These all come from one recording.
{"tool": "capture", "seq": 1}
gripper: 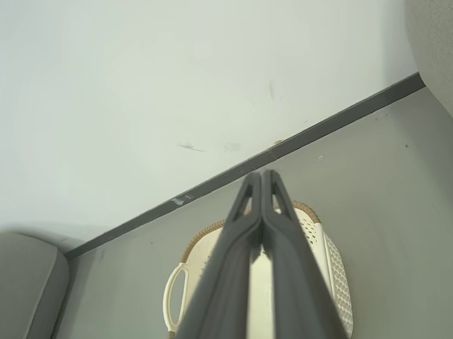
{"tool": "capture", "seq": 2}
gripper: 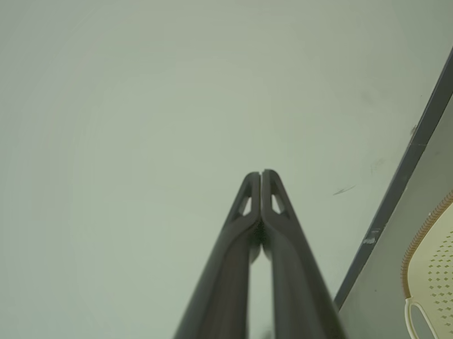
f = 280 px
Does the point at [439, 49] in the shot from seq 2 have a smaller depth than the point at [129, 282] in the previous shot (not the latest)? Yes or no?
Yes

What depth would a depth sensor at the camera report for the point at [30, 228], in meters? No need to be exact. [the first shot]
Roughly 1.01 metres

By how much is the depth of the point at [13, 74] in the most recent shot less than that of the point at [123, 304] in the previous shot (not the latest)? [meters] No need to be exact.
0.33 metres

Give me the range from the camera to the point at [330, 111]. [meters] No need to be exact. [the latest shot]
Roughly 0.55 metres

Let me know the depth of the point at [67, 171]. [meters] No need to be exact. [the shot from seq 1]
Roughly 0.77 metres

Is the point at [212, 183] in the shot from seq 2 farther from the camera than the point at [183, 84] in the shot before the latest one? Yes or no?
Yes

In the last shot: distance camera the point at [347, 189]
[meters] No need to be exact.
Roughly 0.68 metres

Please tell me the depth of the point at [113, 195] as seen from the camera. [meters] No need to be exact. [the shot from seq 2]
Roughly 0.64 metres

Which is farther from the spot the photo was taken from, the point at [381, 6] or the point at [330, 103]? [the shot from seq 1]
The point at [330, 103]

